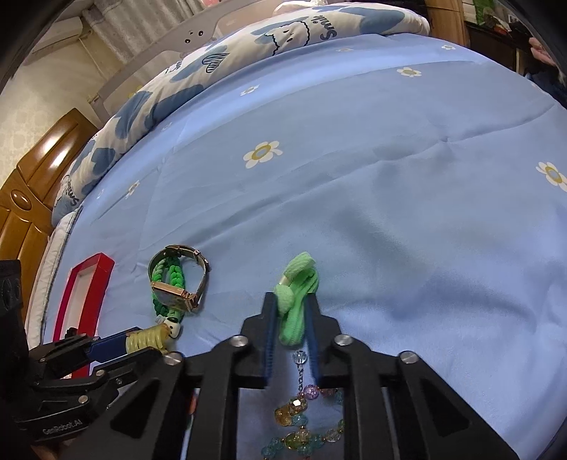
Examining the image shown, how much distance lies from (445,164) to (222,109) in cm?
44.0

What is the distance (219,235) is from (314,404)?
154 millimetres

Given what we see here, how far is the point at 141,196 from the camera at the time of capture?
0.320m

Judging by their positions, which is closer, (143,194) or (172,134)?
(143,194)

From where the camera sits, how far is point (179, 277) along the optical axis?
171mm

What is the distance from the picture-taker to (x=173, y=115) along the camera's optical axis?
1.904 feet

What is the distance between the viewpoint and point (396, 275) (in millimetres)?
113

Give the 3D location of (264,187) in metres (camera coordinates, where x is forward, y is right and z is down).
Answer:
(0.199, -0.023, -0.052)

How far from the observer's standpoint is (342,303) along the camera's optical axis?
11.8 centimetres

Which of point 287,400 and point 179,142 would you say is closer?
point 287,400

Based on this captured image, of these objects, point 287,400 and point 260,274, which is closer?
point 287,400

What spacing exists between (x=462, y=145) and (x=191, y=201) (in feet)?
0.976

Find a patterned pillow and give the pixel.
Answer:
(248, 46)

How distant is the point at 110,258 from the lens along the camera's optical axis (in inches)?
9.87

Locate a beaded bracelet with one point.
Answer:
(302, 424)

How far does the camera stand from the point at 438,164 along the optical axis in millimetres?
141

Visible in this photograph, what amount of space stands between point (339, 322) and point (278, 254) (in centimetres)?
6.5

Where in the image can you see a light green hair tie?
(296,301)

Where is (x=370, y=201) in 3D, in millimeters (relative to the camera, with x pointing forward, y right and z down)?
(147, 59, -30)

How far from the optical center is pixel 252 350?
0.078 m
